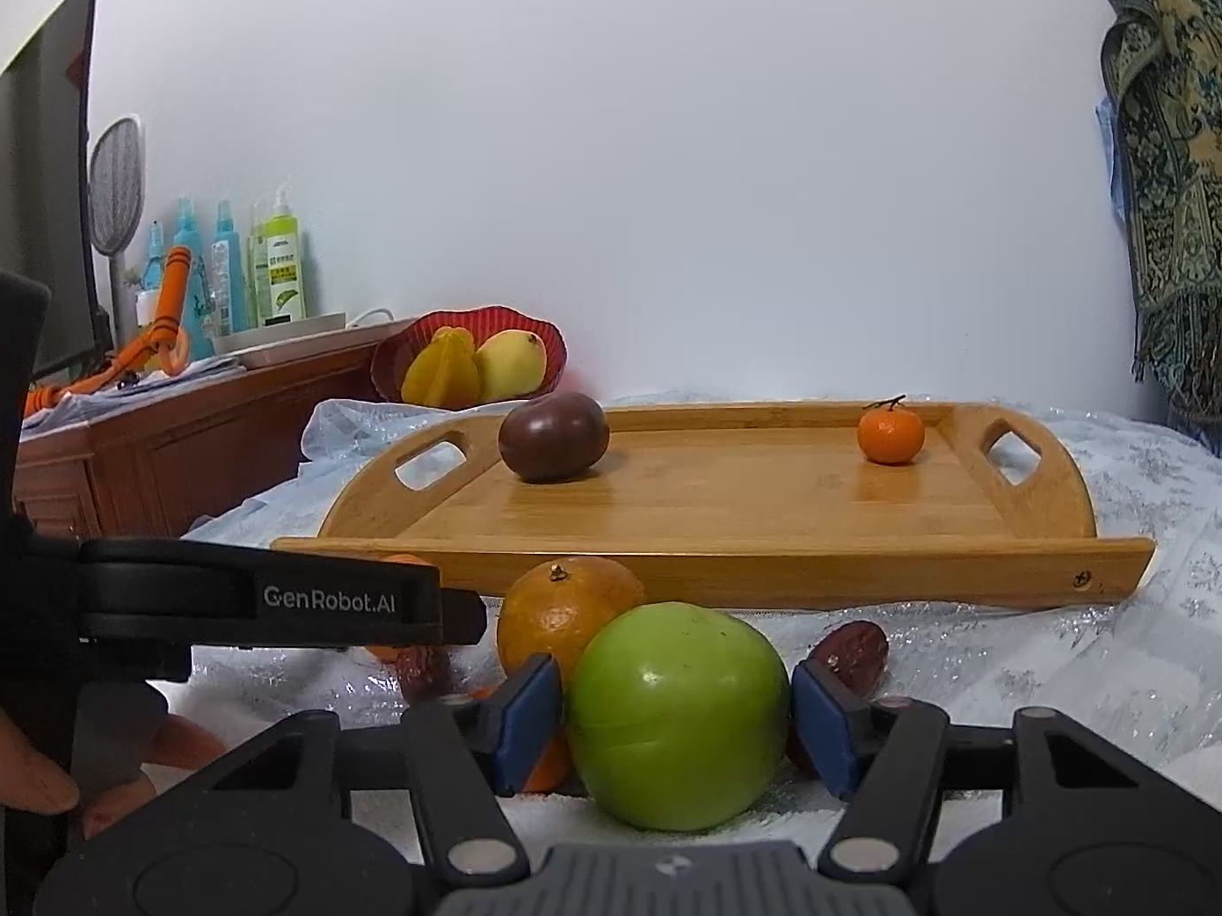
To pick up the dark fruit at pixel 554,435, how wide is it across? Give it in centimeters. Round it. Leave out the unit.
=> 7
